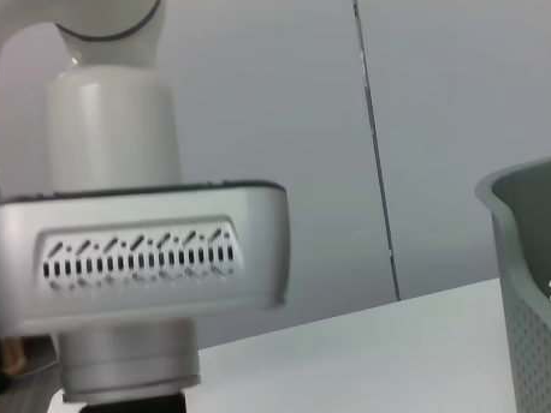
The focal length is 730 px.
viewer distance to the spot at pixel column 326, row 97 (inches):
29.1
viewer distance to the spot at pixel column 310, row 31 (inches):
28.2
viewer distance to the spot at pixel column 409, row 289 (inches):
31.8
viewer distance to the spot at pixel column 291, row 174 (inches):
30.1
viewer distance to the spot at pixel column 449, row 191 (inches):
30.4
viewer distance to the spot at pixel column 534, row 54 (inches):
28.6
